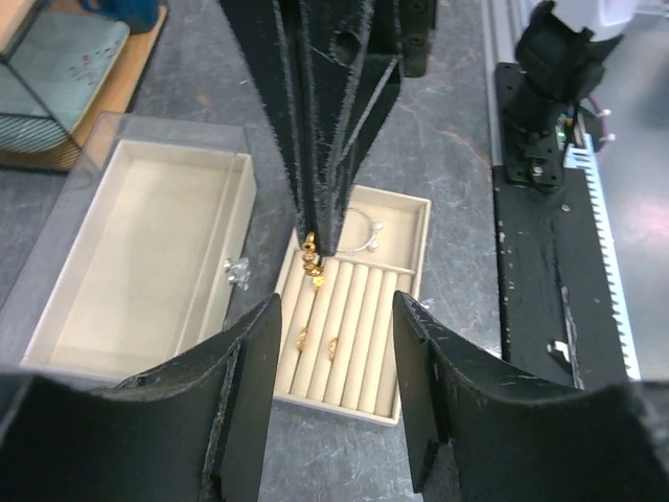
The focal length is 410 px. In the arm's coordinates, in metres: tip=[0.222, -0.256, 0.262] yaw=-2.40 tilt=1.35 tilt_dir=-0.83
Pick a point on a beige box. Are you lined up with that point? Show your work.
Beige box: at (351, 384)
Going straight down, the gripper lands at: (340, 394)
Error right in the picture: about 0.010 m
Error up in the picture: about 0.009 m
Picture right, in the arm's axes = (cos(yaw), sin(yaw)) = (cos(-2.40), sin(-2.40)) = (-0.737, -0.675)
Picture up, in the arm's axes = (-sin(yaw), cos(yaw)) = (0.675, -0.737)
Move = error right * picture right + error up * picture up = 0.010 * (-0.737, -0.675) + 0.009 * (0.675, -0.737) = (-0.001, -0.013) m
Goal = tip + move = (0.222, -0.256) + (-0.001, -0.013) = (0.221, -0.269) m
Length of the move = sqrt((-0.001)^2 + (-0.013)^2) = 0.013 m
Lined up (within 0.02 m)? 0.013 < 0.02, so yes
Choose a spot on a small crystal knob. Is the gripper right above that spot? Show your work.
Small crystal knob: at (237, 271)
Going straight down, the gripper lands at: (340, 394)
Error right in the picture: about -0.092 m
Error up in the picture: about 0.101 m
Picture right, in the arm's axes = (cos(yaw), sin(yaw)) = (cos(-2.40), sin(-2.40)) = (-0.737, -0.675)
Picture up, in the arm's axes = (-sin(yaw), cos(yaw)) = (0.675, -0.737)
Move = error right * picture right + error up * picture up = -0.092 * (-0.737, -0.675) + 0.101 * (0.675, -0.737) = (0.136, -0.012) m
Goal = tip + move = (0.222, -0.256) + (0.136, -0.012) = (0.358, -0.268) m
Length of the move = sqrt(0.136^2 + (-0.012)^2) = 0.137 m
Lined up (within 0.02 m)? 0.137 >= 0.02, so no
